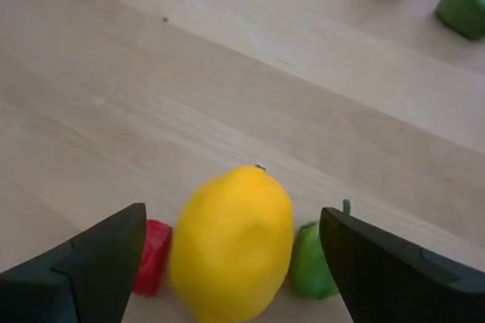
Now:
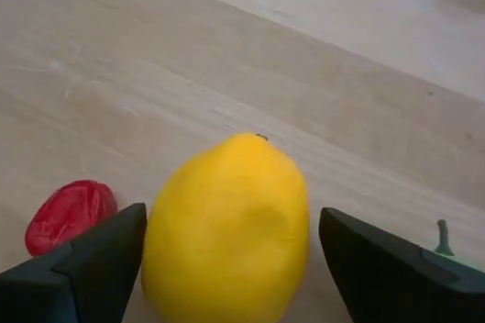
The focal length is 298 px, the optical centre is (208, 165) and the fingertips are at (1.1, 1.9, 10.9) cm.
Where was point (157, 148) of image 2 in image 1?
[177, 169]
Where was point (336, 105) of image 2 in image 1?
[323, 139]
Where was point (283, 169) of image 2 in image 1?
[276, 195]
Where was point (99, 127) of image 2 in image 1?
[131, 151]
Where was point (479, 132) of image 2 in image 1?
[441, 165]
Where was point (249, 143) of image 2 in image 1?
[250, 174]
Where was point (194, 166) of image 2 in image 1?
[209, 191]
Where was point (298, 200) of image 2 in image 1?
[285, 218]
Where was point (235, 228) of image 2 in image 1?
[237, 239]
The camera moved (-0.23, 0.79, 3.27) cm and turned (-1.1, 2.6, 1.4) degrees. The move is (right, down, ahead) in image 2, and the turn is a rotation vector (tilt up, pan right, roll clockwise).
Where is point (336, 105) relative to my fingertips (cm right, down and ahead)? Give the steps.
Match in image 1: (323, 139)
Lens distortion: small
With the camera's turn undone = (323, 139) rotated by (1.1, -2.6, -1.4) degrees = (307, 131)
Disparity in x = 307 - 336 = -29 px
Pixels from centre = 307 - 208 = 99 px
Depth = (focal length · move right - pixels from centre · move ahead) / disparity = (298 · (-0.23) - 99 · 3.27) / (-29) = (-68.54 - 323.73) / (-29) = -392.27 / (-29) = 13.5 cm
Right of the camera = (x - centre x) · depth / focal length = (336 - 208) · 13.5 / 298 = 5.8 cm
Down from the camera = (y - centre y) · depth / focal length = (105 - 165) · 13.5 / 298 = -2.7 cm
From the fingertips = (right, down, depth) - fingertips = (5.8, -2.7, 13.5) - (1.1, 1.9, 10.9) = (4.7, -4.6, 2.6) cm
Would closing now pinch that exact spot? no
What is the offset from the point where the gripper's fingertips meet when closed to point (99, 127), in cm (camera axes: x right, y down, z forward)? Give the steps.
Match in image 1: (131, 151)
Lens distortion: small
With the camera's turn undone = (131, 151) rotated by (1.1, -2.6, -1.4) degrees = (116, 147)
Disparity in y = 147 - 127 = 20 px
Pixels from centre = 147 - 165 = -18 px
Depth = (focal length · move down - pixels from centre · move ahead) / disparity = (298 · 0.79 - (-18) · 3.27) / 20 = (235.42 - (-58.86)) / 20 = 294.28 / 20 = 14.7 cm
Right of the camera = (x - centre x) · depth / focal length = (99 - 208) · 14.7 / 298 = -5.4 cm
Down from the camera = (y - centre y) · depth / focal length = (127 - 165) · 14.7 / 298 = -1.9 cm
From the fingertips = (right, down, depth) - fingertips = (-5.4, -1.9, 14.7) - (1.1, 1.9, 10.9) = (-6.5, -3.8, 3.8) cm
Would closing now pinch that exact spot? no
